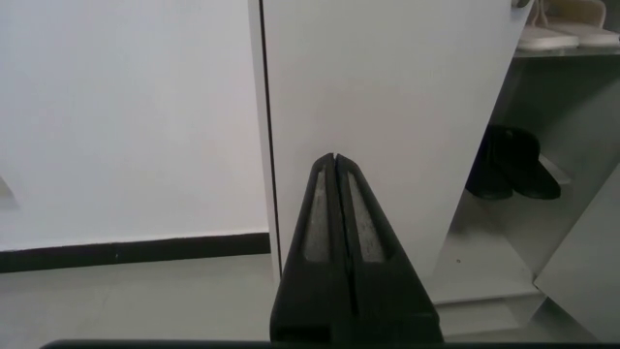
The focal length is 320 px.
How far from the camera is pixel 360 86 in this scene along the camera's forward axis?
28.2 centimetres

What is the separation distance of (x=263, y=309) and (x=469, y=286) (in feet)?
1.323

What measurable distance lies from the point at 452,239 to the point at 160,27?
0.649 meters

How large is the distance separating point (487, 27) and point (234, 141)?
0.440 metres

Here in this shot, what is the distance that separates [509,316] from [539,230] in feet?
0.684

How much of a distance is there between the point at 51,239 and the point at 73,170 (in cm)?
20.8

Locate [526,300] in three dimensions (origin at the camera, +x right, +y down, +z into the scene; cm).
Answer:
(41.6, 23.3, 60.8)

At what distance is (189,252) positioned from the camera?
72.7cm

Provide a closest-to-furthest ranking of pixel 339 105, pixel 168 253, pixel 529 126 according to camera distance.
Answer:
pixel 339 105 < pixel 529 126 < pixel 168 253

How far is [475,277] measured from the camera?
0.581 meters

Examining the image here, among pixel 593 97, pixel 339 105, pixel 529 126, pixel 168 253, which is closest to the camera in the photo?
pixel 339 105

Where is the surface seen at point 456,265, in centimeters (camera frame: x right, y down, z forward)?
(27.9, 16.4, 60.3)

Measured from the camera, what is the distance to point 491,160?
19.73 inches

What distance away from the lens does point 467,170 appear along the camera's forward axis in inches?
14.25

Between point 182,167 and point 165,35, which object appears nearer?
point 165,35

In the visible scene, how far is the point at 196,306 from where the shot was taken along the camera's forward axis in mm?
662

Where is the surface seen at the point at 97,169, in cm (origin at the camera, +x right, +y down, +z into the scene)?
(-40.5, -1.9, 59.7)

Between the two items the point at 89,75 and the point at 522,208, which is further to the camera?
the point at 522,208

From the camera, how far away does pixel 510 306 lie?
65.3 cm

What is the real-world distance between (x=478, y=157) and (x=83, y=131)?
66.9cm

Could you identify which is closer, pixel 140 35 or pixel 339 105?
pixel 339 105

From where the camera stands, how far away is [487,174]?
0.470m

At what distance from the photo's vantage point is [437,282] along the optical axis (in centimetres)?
57.2
